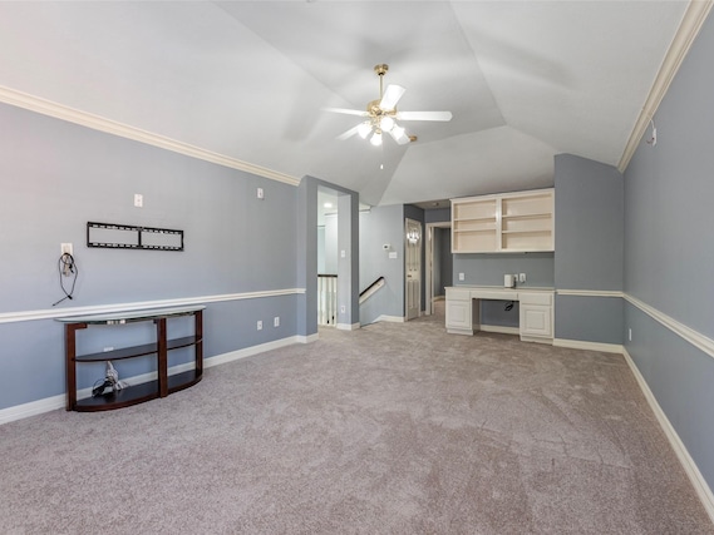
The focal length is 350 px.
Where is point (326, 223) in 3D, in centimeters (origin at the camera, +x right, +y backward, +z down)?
(-87, -976, -124)

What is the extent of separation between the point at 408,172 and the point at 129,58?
4.74 meters

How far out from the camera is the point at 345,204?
6.49 m

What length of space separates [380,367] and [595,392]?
6.95ft

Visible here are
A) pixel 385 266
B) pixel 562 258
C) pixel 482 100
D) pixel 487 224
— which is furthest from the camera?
pixel 385 266

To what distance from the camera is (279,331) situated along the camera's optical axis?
202 inches

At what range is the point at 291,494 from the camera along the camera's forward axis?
72.6 inches

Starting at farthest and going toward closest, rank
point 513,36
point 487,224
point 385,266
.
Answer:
point 385,266 → point 487,224 → point 513,36

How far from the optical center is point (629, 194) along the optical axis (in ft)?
14.3

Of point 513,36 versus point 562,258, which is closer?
point 513,36

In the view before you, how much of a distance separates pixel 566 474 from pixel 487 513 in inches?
26.1

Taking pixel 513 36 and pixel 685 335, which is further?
pixel 513 36

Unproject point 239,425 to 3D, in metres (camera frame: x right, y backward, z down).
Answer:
(-0.91, -2.62, 1.22)

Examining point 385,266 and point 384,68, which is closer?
point 384,68

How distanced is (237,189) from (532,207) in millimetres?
4848

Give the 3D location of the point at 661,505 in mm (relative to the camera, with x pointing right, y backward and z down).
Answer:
(1536, -1826, 1206)

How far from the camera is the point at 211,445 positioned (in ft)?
7.62

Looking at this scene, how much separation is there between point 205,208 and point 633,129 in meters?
4.59

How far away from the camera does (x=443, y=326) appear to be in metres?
6.87

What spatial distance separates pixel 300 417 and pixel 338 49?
127 inches

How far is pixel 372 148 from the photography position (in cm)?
563

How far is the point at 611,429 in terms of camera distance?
8.70 feet

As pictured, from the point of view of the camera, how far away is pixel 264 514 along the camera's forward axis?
1691 mm
